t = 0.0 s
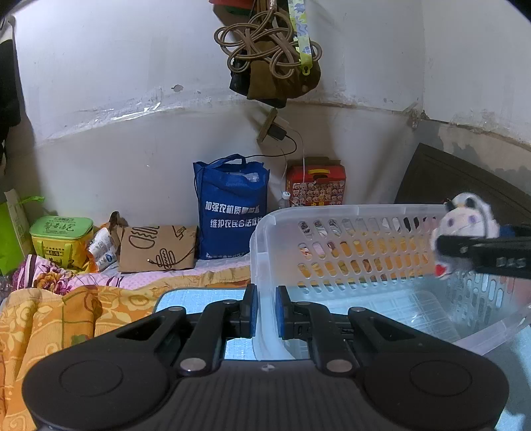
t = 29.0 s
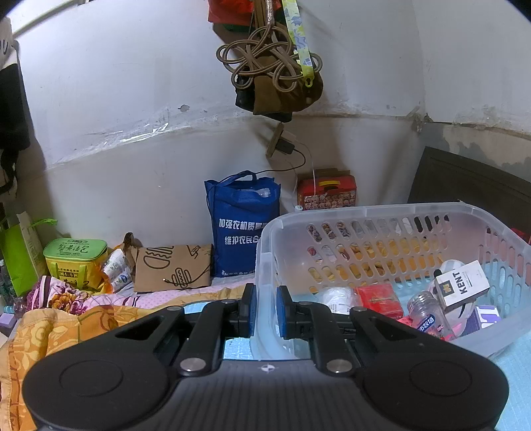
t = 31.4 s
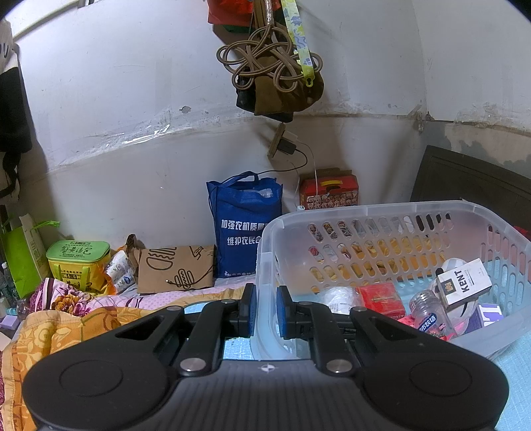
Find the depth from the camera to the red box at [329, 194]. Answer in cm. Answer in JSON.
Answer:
{"answer_cm": 99.8}
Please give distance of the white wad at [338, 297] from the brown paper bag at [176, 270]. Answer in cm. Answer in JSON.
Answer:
{"answer_cm": 77.2}
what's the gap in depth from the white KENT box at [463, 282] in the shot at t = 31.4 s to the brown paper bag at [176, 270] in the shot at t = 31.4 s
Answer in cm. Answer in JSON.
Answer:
{"answer_cm": 70.4}
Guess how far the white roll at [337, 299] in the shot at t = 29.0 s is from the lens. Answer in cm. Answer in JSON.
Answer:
{"answer_cm": 24.0}
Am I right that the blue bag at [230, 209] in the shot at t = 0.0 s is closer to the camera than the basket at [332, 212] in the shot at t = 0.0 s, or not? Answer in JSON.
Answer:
{"answer": false}
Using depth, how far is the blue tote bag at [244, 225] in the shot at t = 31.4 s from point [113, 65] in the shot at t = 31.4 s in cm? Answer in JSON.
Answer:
{"answer_cm": 79.1}
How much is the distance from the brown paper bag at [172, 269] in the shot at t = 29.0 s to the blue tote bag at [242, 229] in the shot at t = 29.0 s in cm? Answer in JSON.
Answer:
{"answer_cm": 31.3}
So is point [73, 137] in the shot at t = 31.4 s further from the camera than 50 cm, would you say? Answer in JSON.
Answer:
{"answer": true}
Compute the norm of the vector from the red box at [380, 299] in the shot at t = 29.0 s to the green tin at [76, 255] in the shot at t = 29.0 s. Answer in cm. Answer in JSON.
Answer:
{"answer_cm": 95.8}
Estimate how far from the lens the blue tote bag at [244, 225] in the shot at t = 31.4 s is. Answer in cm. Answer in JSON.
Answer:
{"answer_cm": 84.6}
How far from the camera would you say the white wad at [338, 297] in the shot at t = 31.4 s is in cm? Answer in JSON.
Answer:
{"answer_cm": 24.4}
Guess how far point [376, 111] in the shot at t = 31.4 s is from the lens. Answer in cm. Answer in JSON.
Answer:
{"answer_cm": 94.4}
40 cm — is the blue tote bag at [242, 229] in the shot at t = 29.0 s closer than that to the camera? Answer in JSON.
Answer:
{"answer": false}
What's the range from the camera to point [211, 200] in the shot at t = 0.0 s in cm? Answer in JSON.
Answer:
{"answer_cm": 82.3}
